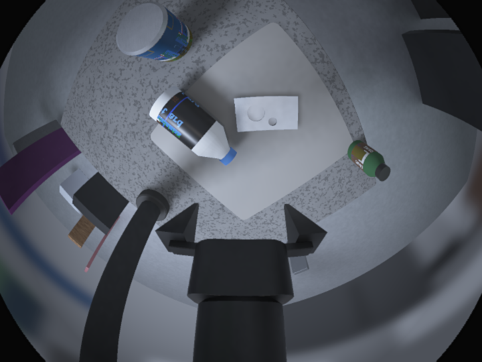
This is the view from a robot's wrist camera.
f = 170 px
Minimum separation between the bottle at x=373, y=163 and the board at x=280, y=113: 12.9 cm
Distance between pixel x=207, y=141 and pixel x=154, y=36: 16.1 cm
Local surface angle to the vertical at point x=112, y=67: 90°
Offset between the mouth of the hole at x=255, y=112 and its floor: 0.4 cm
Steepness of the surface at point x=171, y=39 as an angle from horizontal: 90°
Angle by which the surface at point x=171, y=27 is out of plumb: 0°
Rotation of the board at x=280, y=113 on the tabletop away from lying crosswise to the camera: 5°
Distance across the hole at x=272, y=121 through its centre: 1.5 cm
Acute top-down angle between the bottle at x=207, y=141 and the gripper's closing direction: 44°
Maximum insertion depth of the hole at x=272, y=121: 0.7 cm
